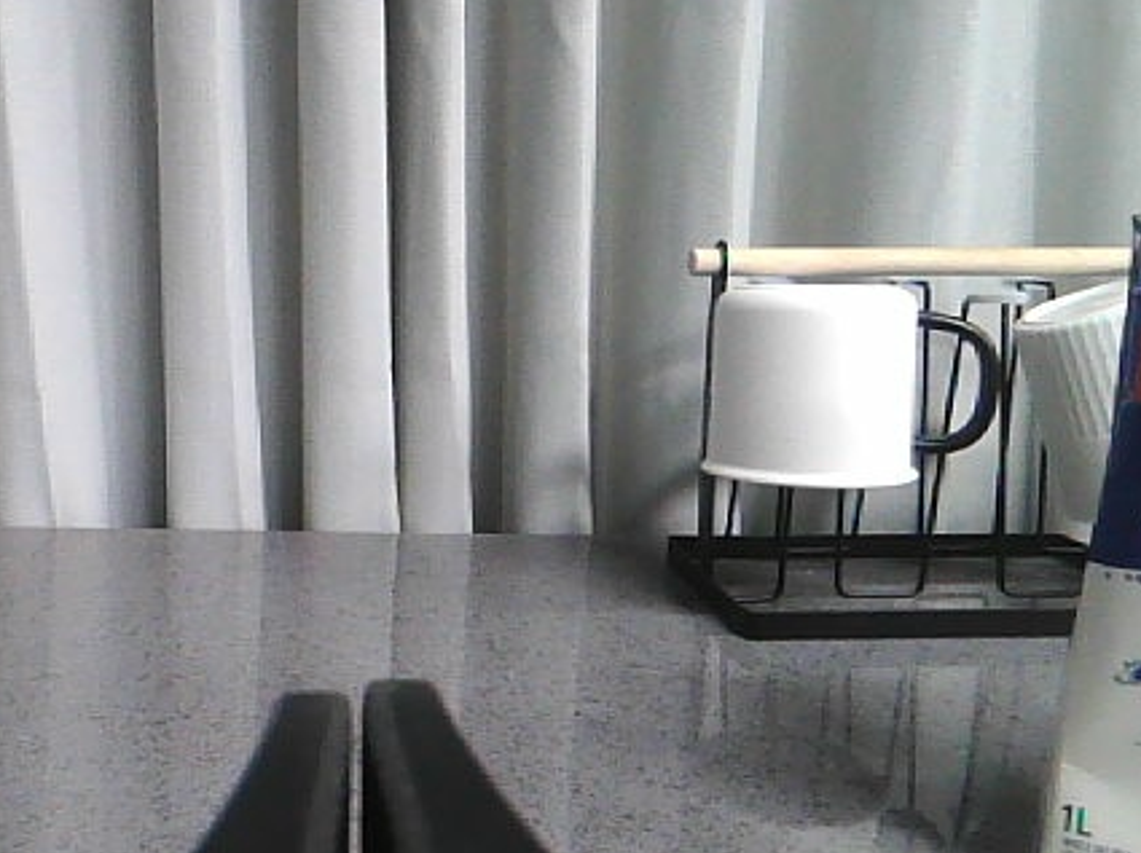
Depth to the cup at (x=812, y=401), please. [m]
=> Roughly 0.582 m
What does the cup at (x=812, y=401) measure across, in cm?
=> Roughly 8.9 cm
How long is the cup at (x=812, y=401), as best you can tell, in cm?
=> Roughly 12.7 cm
